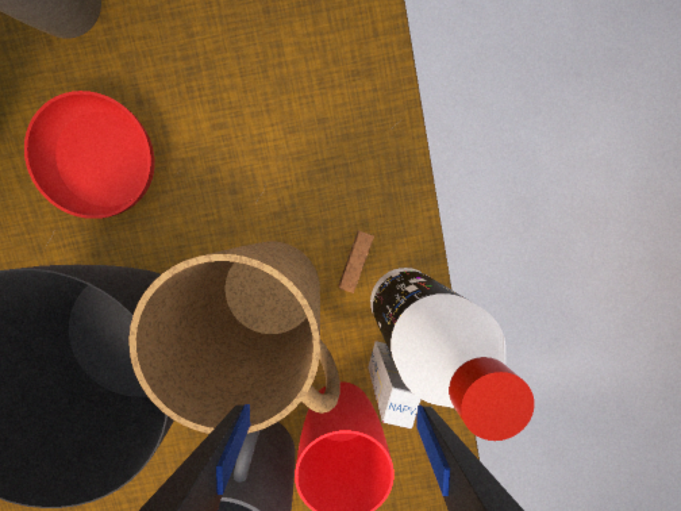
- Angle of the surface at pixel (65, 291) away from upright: 14 degrees
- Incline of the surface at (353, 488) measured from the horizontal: 88 degrees
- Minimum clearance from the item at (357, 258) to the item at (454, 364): 0.018 m
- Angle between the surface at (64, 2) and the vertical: 6 degrees
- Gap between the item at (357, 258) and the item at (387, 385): 0.053 m
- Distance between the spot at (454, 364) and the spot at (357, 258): 0.128 m
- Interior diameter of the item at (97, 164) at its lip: 0.093 m
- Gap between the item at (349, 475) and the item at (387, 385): 0.015 m
